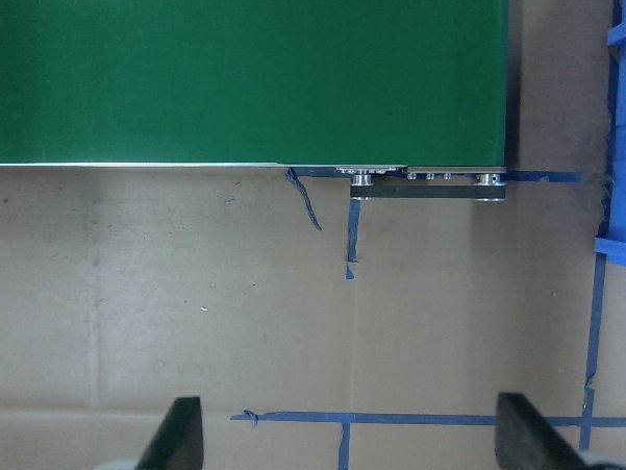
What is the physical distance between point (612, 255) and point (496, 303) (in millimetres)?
109

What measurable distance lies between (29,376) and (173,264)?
0.597 ft

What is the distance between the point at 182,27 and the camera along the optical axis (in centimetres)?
37.5

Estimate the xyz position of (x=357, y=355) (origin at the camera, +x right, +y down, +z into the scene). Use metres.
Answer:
(0.043, 0.117, 0.471)

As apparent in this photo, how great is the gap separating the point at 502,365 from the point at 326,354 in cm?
17.1

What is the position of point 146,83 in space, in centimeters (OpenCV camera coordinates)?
(-13.1, -11.9, 37.8)

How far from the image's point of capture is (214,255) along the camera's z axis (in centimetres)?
46.2

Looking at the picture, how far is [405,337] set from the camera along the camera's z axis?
470mm

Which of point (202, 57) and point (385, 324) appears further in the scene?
point (385, 324)

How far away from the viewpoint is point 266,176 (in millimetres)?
455

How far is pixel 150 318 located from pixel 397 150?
280mm

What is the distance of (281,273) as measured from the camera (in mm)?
464

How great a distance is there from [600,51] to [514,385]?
1.066 ft

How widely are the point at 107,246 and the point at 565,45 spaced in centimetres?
46.6

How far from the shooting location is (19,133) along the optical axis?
0.381 metres

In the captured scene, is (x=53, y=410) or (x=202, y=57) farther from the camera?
(x=53, y=410)

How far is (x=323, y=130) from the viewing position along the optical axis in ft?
1.252

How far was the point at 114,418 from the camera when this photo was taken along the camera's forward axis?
47.6 cm

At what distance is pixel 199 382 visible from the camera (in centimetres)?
47.3

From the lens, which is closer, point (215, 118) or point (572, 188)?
point (215, 118)

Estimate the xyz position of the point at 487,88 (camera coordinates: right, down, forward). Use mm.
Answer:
(137, -115, 380)
